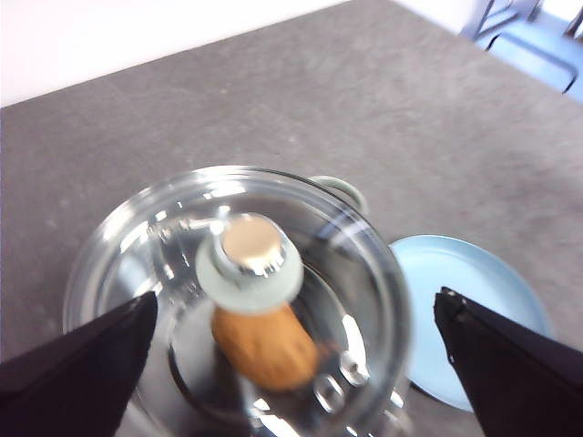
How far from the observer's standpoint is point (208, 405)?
0.348 meters

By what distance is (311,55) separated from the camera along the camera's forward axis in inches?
30.99

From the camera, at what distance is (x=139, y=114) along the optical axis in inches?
24.17

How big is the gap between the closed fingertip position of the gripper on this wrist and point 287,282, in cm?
14.2

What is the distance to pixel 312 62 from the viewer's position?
77.3 centimetres

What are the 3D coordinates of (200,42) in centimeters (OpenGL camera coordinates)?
(-18.0, 32.7, -76.7)

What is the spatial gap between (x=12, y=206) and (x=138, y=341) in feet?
1.548

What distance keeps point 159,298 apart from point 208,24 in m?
0.582

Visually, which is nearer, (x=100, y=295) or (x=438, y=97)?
(x=100, y=295)

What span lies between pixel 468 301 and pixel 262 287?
165 mm

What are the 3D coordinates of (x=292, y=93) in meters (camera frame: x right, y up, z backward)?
(-0.009, 0.213, -0.701)

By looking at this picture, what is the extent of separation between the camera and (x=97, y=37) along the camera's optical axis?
0.625m

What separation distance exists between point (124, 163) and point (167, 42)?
285 mm

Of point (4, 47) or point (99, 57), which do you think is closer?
point (4, 47)

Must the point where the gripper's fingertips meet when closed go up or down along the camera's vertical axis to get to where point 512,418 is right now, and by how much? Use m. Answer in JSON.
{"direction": "down", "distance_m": 0.019}

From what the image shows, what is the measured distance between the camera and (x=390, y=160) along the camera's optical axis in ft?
2.054

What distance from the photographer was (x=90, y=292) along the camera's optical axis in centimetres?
28.5

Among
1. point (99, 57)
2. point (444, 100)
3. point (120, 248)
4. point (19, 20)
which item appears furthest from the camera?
point (444, 100)

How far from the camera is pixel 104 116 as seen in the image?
0.599 meters

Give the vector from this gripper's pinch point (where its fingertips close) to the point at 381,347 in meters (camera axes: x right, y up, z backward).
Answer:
(0.061, -0.067, -0.171)

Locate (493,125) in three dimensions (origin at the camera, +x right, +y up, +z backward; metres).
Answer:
(0.338, 0.163, -0.720)

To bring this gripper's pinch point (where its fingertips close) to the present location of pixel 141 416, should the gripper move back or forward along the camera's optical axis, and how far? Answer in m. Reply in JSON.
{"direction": "forward", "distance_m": 0.116}

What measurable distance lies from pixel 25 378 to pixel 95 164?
51.6 cm

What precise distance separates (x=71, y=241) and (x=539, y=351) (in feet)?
1.587

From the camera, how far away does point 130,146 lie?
569mm

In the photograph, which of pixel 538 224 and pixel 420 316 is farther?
pixel 538 224

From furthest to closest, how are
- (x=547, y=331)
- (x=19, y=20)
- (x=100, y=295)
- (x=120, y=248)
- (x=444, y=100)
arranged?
1. (x=444, y=100)
2. (x=19, y=20)
3. (x=547, y=331)
4. (x=120, y=248)
5. (x=100, y=295)
